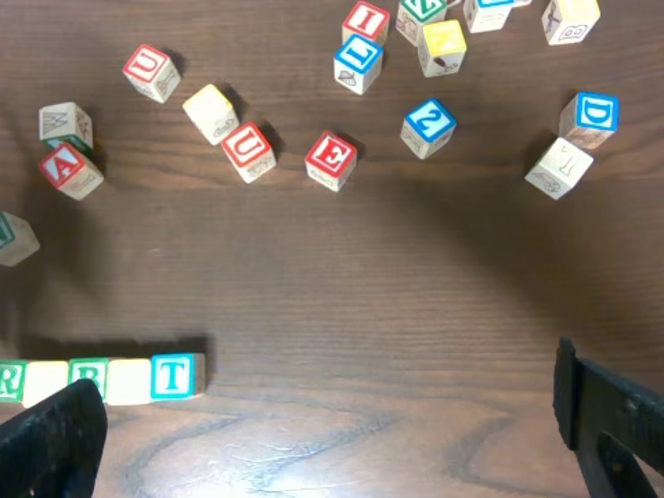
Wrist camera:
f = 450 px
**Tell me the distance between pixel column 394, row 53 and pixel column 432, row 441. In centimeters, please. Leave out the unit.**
32.2

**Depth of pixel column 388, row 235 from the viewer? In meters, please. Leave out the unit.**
0.359

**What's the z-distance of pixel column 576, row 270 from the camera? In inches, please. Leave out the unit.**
13.7

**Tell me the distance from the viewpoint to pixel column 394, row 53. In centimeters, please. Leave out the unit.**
39.9

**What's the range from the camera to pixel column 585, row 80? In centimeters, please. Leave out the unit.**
38.9

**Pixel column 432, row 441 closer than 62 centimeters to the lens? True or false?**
True.

